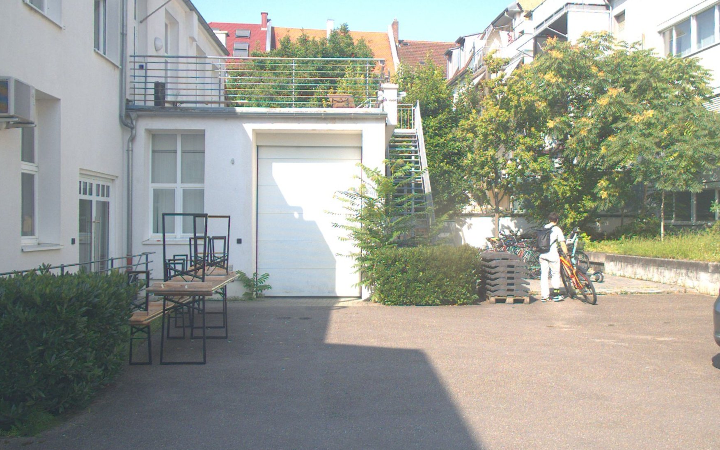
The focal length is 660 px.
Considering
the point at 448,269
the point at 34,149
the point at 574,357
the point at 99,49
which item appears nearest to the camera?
the point at 574,357

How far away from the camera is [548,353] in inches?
314

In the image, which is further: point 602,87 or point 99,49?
point 602,87

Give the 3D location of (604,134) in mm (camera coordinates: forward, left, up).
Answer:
(22873, -8537, 3002)

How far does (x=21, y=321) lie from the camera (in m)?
4.73

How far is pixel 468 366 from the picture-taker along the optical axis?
7.30 m

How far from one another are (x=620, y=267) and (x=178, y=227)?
39.3 feet

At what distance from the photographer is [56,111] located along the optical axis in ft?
37.6

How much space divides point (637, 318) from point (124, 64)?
11.4 m

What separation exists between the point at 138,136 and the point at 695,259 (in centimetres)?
1295

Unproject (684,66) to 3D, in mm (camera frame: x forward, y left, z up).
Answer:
(20854, -10373, 4824)

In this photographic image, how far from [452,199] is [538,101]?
5.85m

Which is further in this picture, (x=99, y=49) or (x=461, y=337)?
(x=99, y=49)

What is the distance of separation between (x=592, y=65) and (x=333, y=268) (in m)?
12.0

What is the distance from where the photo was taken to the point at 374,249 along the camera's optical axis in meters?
14.0

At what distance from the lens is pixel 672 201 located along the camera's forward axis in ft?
72.4

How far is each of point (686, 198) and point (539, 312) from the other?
704 inches

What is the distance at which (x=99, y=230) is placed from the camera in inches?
578

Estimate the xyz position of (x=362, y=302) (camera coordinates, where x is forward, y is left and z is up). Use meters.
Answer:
(13.92, -0.06, -1.55)

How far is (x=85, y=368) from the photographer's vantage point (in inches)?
204

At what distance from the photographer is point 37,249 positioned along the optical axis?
37.0 ft

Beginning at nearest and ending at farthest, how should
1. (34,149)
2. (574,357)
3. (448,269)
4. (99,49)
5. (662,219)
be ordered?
(574,357) → (34,149) → (448,269) → (99,49) → (662,219)

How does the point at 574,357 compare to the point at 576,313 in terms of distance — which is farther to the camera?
the point at 576,313
